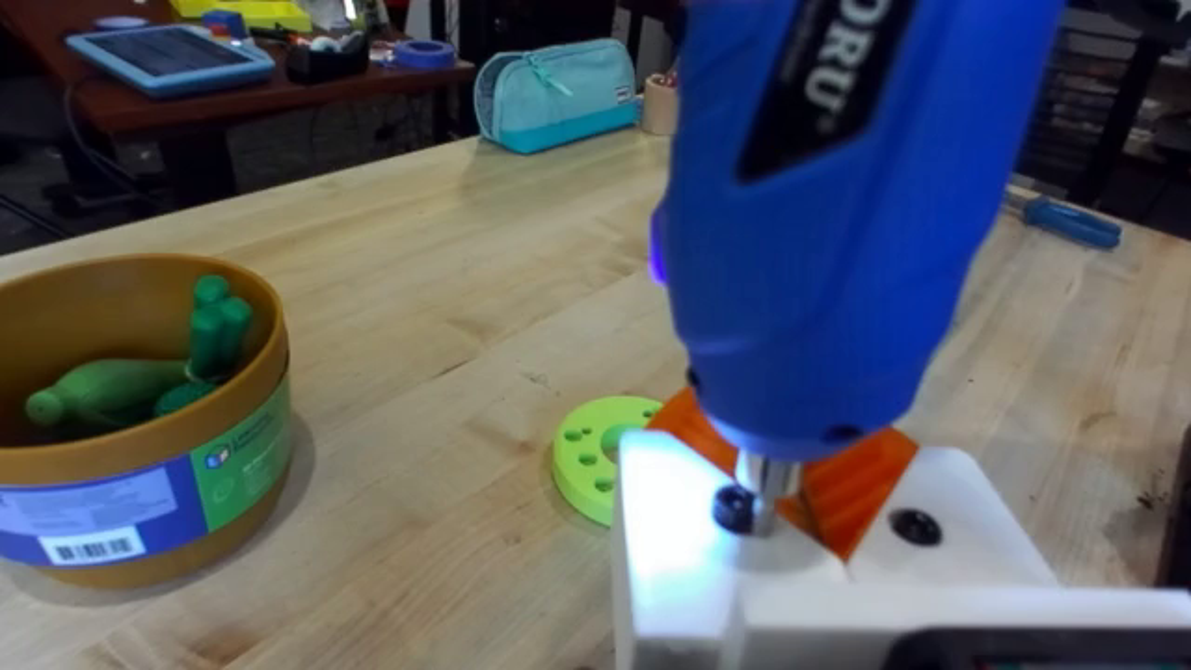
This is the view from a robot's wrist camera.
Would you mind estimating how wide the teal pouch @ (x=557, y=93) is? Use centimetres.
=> ~10 centimetres.
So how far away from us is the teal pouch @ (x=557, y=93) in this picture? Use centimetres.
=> ~75 centimetres.
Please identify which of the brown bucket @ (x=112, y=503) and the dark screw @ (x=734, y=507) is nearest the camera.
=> The dark screw.
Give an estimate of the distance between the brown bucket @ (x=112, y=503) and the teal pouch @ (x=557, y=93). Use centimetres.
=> ~62 centimetres.
